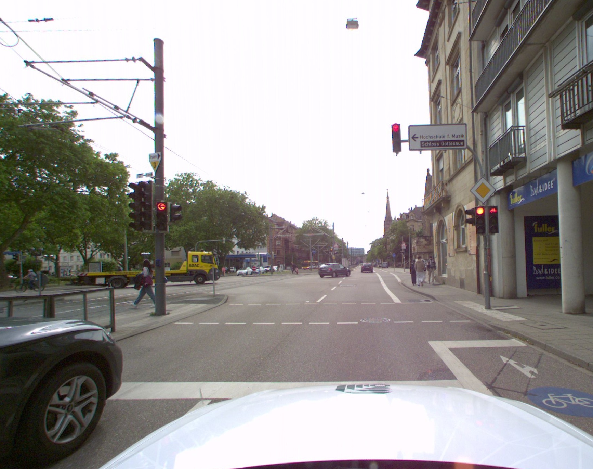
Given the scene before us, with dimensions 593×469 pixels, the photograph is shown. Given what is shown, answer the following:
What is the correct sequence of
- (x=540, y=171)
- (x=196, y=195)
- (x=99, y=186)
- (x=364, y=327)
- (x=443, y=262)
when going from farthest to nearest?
(x=196, y=195) → (x=99, y=186) → (x=443, y=262) → (x=540, y=171) → (x=364, y=327)

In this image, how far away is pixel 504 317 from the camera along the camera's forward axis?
7.37 metres

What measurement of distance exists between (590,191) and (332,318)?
10.5 m

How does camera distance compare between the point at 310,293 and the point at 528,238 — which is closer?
the point at 528,238

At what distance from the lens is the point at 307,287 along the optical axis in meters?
21.2

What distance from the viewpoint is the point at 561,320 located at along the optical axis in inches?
252

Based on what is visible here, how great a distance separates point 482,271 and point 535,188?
13.3 ft

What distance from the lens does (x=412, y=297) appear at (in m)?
13.2

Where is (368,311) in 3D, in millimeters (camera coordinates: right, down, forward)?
(2203, 2328, 9828)

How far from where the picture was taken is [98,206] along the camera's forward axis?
39.1m

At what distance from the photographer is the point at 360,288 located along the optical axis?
1982 cm

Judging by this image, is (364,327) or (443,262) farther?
(443,262)

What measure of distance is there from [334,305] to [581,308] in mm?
7285

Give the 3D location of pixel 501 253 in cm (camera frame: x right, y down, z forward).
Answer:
(749, 68, 1102)

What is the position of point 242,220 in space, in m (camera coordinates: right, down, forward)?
(-10.86, -2.69, 74.61)

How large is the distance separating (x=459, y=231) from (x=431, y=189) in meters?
6.12

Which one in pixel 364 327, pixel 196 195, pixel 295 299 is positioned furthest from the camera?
pixel 196 195

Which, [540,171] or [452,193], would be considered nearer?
[540,171]

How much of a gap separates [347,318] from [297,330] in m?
1.67

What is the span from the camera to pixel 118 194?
1683 inches

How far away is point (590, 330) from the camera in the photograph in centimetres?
522

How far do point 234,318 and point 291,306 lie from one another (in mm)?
2706

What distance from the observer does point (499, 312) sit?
8.24 metres
